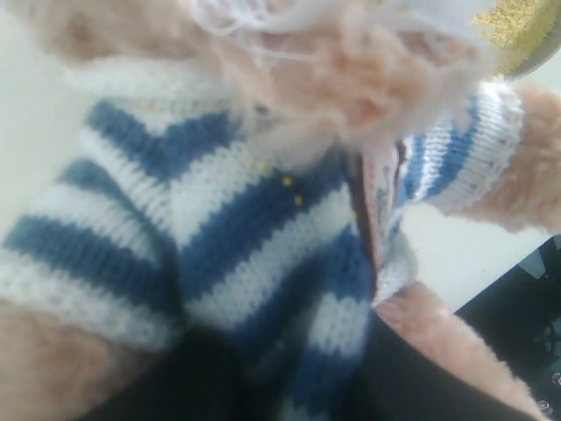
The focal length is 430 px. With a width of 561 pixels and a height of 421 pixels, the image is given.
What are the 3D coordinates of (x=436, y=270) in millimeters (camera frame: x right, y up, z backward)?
(117, -59, -322)

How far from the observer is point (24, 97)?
0.550 feet

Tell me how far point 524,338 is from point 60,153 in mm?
410

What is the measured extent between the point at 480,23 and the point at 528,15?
0.031 m

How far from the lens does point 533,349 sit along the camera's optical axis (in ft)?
1.248

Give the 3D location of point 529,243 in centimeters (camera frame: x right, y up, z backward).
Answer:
(19.6, -4.1, -34.2)

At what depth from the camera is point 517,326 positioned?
38.7 cm

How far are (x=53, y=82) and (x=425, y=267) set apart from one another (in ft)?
0.872

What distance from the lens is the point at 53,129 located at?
17.7cm

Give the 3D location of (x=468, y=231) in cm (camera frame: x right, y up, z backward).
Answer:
(14.1, -3.0, -32.2)

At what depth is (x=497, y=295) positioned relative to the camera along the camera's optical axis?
0.352 meters

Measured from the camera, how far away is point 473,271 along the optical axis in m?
0.333

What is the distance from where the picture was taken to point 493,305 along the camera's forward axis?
13.94 inches

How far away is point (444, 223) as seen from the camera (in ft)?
1.032

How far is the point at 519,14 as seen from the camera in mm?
241

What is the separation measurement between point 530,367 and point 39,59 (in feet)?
1.331
